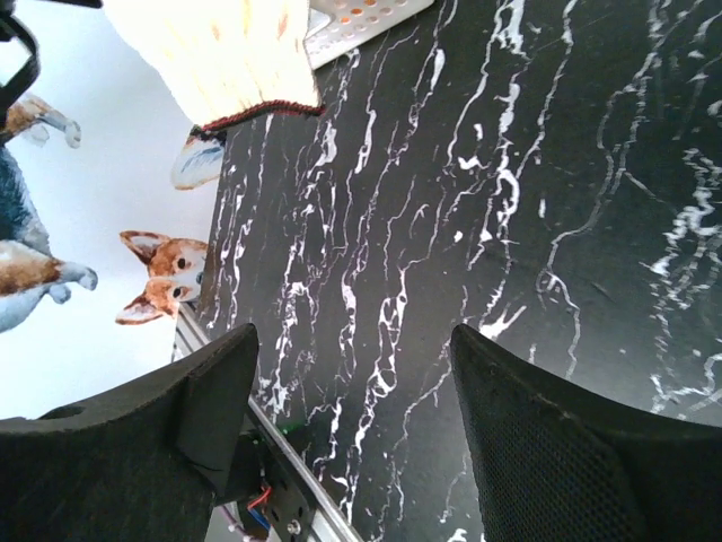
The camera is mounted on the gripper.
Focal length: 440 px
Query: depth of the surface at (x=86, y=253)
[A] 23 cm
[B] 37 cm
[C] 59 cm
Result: [C] 59 cm
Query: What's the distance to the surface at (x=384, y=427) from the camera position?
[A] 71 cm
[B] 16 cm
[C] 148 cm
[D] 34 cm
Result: [D] 34 cm
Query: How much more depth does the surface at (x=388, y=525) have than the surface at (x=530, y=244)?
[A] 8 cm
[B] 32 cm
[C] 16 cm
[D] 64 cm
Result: [A] 8 cm
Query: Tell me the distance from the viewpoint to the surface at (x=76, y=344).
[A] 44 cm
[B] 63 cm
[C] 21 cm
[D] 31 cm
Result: [B] 63 cm
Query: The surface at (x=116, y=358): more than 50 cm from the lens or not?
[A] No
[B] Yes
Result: [B] Yes
